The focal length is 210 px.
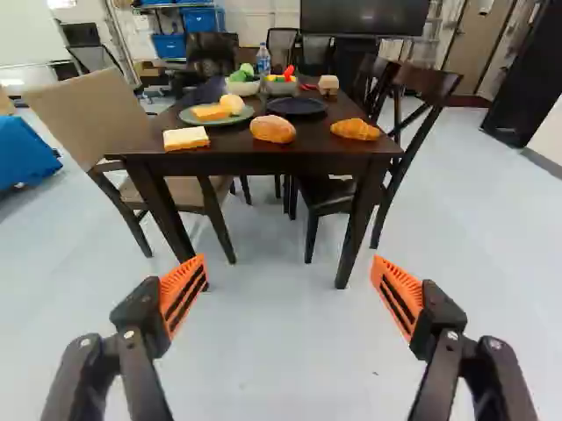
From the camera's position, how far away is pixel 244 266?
1.075 meters

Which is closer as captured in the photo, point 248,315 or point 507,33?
point 248,315

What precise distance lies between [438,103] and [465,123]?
310.6cm

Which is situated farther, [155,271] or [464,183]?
[464,183]

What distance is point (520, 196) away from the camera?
5.226ft

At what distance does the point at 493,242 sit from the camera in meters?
1.224

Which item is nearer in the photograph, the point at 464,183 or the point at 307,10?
the point at 464,183

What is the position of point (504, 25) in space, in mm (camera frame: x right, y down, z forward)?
(3744, -3356, 3415)

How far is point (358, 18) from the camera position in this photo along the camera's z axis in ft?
9.283

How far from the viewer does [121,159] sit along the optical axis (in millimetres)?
521

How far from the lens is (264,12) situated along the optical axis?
3.399 metres

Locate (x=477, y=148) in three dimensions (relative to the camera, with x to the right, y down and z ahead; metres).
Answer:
(2.059, -0.767, 2.266)

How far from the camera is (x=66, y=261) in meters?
1.100

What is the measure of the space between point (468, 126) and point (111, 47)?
584.3 centimetres

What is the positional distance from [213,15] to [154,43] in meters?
1.020

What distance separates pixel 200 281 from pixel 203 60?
3535mm

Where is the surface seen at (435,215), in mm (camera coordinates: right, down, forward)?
(978, -22, 1401)

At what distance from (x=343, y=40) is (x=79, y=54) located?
10.354ft

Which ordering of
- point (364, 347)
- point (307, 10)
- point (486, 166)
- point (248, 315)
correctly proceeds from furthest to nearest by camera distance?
point (307, 10), point (486, 166), point (248, 315), point (364, 347)

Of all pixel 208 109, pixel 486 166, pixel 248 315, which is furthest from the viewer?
pixel 486 166

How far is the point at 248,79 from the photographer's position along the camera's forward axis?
0.927 meters

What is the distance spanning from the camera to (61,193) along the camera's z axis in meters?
1.578

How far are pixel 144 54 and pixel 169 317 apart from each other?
177.46 inches
